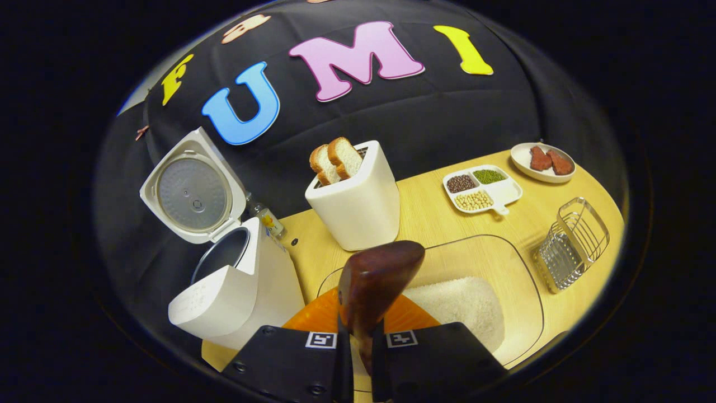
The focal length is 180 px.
Which of these two is further from the camera: the cooker at <235, 291>, the white toaster at <358, 207>?
Answer: The white toaster is deeper.
What's the depth of the divided bean dish at <484, 187> in this frame?
Answer: It's 31.0cm away.
Which of the small bottle at <265, 218> or the white rice at <458, 302> is the shorter distance from the camera?
Answer: That's the white rice.
What's the camera's distance to pixel <425, 275>?
Answer: The camera is 23.7cm from pixel <425, 275>.
whats closer to the camera the dark spoon at <377, 285> or pixel <349, 238>
Answer: The dark spoon at <377, 285>, I think.
Where along the depth axis is pixel <455, 138>, counting from the camera?
Answer: About 49.9cm.
Quick check: how far is the white toaster at <358, 207> from the dark spoon at <377, 285>?
Answer: That's roughly 20.9cm.
Which has the larger distance to the camera, pixel <488, 317> or pixel <293, 172>?
Answer: My answer is pixel <293, 172>.
